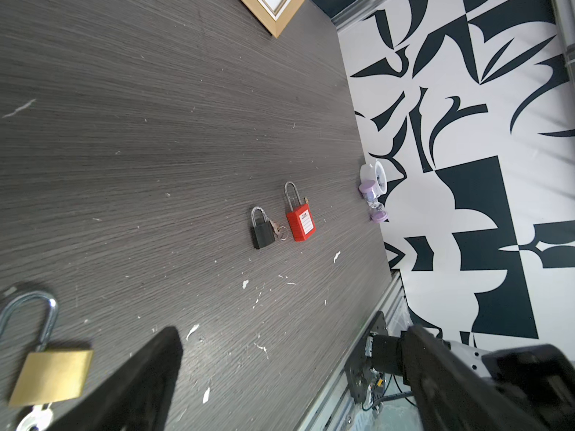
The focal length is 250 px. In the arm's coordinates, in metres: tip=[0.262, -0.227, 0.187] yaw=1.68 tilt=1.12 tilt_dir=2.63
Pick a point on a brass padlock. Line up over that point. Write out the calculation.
Brass padlock: at (51, 375)
Going straight down, the gripper lands at: (122, 322)
Gap right in the picture ≈ -0.037 m
Gap up in the picture ≈ -0.026 m
Picture right, in the arm's axes = (cos(yaw), sin(yaw)) = (cos(1.68), sin(1.68)) = (-0.109, 0.994)
Picture up, in the arm's axes = (-sin(yaw), cos(yaw)) = (-0.994, -0.109)
Move = gap right * picture right + gap up * picture up = -0.037 * (-0.109, 0.994) + (-0.026) * (-0.994, -0.109) = (0.030, -0.034) m
New position = tip + move = (0.262, -0.227) + (0.030, -0.034) = (0.292, -0.261) m
Length of the move = sqrt(0.030^2 + (-0.034)^2) = 0.045 m
Lined up already (within 0.02 m)? 0.045 >= 0.02, so no
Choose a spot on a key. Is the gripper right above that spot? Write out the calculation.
Key: at (36, 419)
Going straight down, the gripper lands at: (122, 322)
Gap right in the picture ≈ -0.038 m
Gap up in the picture ≈ -0.049 m
Picture right, in the arm's axes = (cos(yaw), sin(yaw)) = (cos(1.68), sin(1.68)) = (-0.109, 0.994)
Picture up, in the arm's axes = (-sin(yaw), cos(yaw)) = (-0.994, -0.109)
Move = gap right * picture right + gap up * picture up = -0.038 * (-0.109, 0.994) + (-0.049) * (-0.994, -0.109) = (0.053, -0.032) m
New position = tip + move = (0.262, -0.227) + (0.053, -0.032) = (0.315, -0.259) m
Length of the move = sqrt(0.053^2 + (-0.032)^2) = 0.062 m
Lined up (within 0.02 m)? 0.062 >= 0.02, so no
